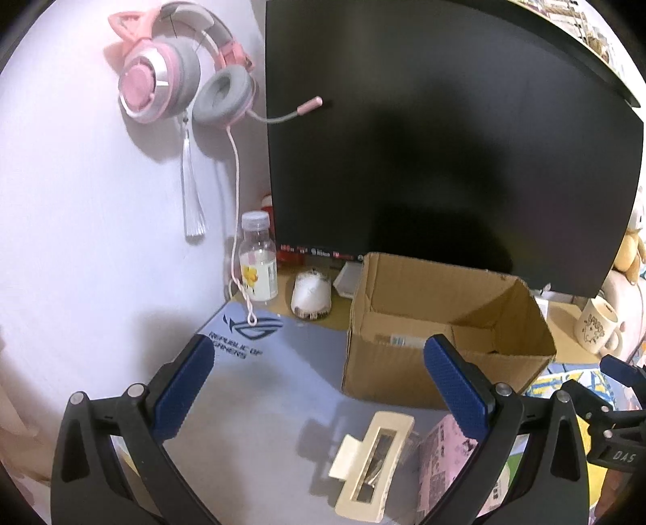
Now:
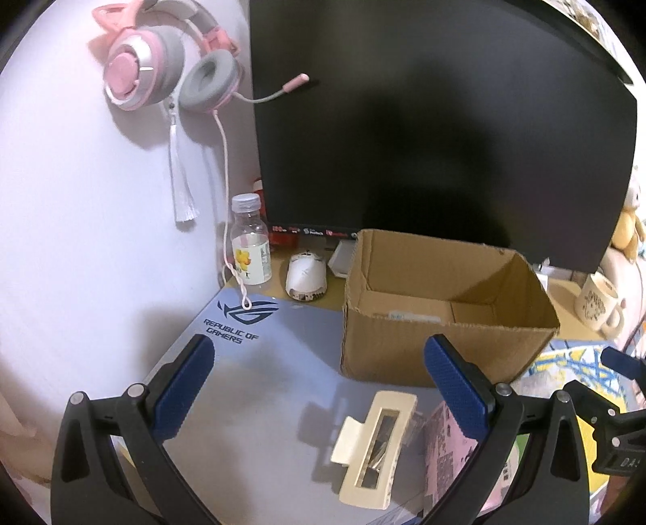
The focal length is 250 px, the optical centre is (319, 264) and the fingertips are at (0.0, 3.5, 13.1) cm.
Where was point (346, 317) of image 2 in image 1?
[350, 341]
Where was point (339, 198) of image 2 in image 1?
[347, 221]
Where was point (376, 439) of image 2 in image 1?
[373, 457]
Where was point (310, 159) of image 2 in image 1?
[320, 181]
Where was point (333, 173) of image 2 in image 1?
[342, 195]
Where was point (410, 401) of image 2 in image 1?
[407, 421]
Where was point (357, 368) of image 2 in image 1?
[358, 388]
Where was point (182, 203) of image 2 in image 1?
[192, 217]
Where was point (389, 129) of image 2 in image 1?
[398, 151]
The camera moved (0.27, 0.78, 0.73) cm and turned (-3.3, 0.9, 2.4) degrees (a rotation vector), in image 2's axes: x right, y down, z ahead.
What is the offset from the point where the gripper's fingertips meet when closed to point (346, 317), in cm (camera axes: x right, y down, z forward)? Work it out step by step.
In image 1: (350, 341)
Lens distortion: small
With the camera's turn undone = (350, 341) rotated by (3.3, -0.9, -2.4) degrees = (348, 324)
Parallax in y = 324 - 317 = 7 px, too small to triangulate
Depth by eye ≈ 20.1 cm
Right of the camera = (x - centre x) × depth / focal length = (346 - 319) × 20.1 / 250 = 2.2 cm
Down from the camera = (y - centre y) × depth / focal length = (317 - 264) × 20.1 / 250 = 4.3 cm
From the fingertips = (right, down, depth) - fingertips = (2.2, 4.3, 20.1) - (0.0, 3.5, 13.1) = (2.2, 0.8, 7.0) cm
Is that point where the fingertips would close? no
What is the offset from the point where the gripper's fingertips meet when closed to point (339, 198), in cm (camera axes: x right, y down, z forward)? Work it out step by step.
In image 1: (347, 221)
Lens distortion: small
With the camera's turn undone = (347, 221) rotated by (3.3, -0.9, -2.4) degrees = (341, 205)
Parallax in y = 205 - 198 = 7 px, too small to triangulate
Depth by eye ≈ 30.2 cm
Right of the camera ≈ 2.5 cm
Down from the camera ≈ -8.2 cm
From the fingertips = (right, down, depth) - fingertips = (2.5, -8.2, 30.2) - (0.0, 3.5, 13.1) = (2.5, -11.7, 17.1) cm
Is that point where the fingertips would close? no
